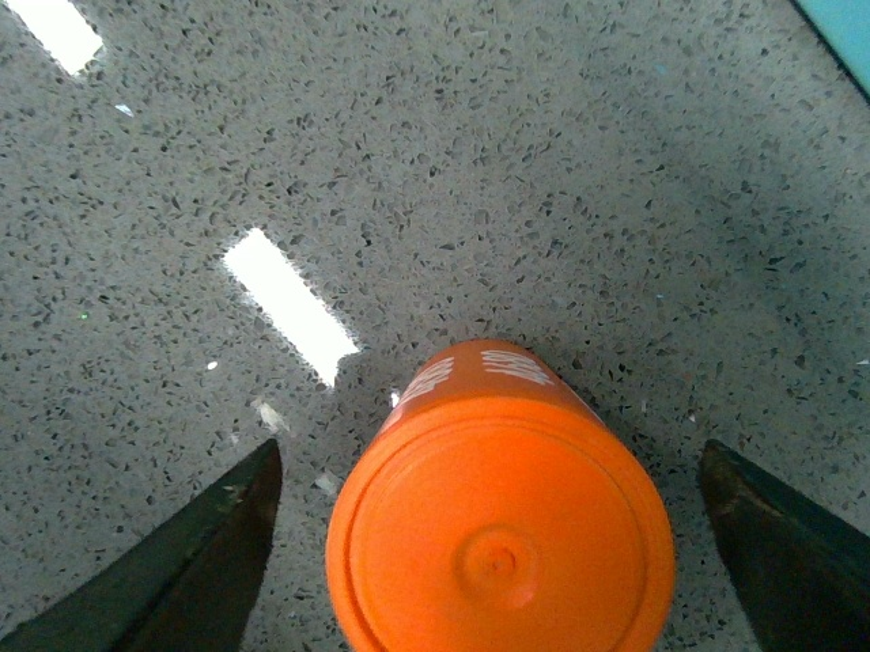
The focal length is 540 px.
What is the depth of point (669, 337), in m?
0.144
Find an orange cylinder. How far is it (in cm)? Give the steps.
Position in the image: (499, 523)
Opposite edges: (339, 496), (658, 496)
Size in the image = 658 − 339 = 319 px
Physical size ≈ 4.1 cm
Distance = focal length × physical size / size in the image = 540 × 4.1 / 319 = 6.9 cm
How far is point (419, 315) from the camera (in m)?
0.147
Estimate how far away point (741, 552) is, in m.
0.087
